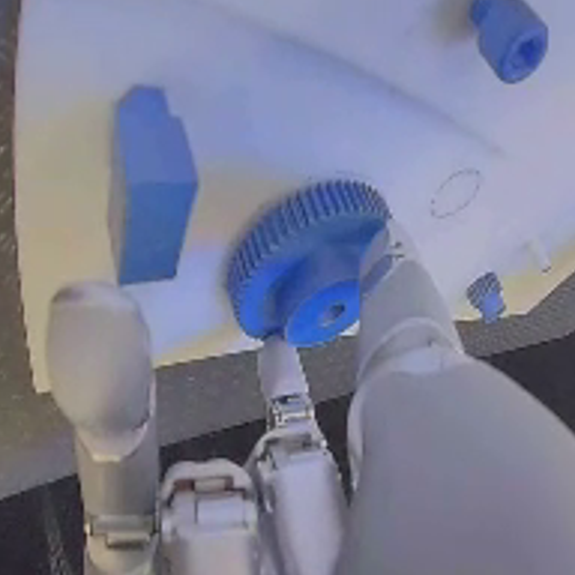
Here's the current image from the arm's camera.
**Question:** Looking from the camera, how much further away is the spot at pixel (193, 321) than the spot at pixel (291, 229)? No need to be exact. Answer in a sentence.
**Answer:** Along the optical axis, the spot at pixel (193, 321) lies beyond the spot at pixel (291, 229) by 35 mm.

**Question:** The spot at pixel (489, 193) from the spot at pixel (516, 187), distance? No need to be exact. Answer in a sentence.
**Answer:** Taking depth into account, the spot at pixel (489, 193) and the spot at pixel (516, 187) are 18 mm apart.

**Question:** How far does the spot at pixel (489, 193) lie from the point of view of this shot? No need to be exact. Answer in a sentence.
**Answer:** The estimated depth of the spot at pixel (489, 193) from the camera is 167 mm.

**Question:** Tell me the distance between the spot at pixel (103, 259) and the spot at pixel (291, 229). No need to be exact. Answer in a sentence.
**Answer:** The direct distance between the spot at pixel (103, 259) and the spot at pixel (291, 229) works out to 54 mm.

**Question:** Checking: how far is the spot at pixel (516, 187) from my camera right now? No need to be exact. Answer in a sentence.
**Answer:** The estimated depth of the spot at pixel (516, 187) from the camera is 171 mm.

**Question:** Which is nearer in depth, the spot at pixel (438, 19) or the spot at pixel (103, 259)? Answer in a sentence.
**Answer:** The nearer to the camera, of the spot at pixel (438, 19) and the spot at pixel (103, 259), is the spot at pixel (438, 19).

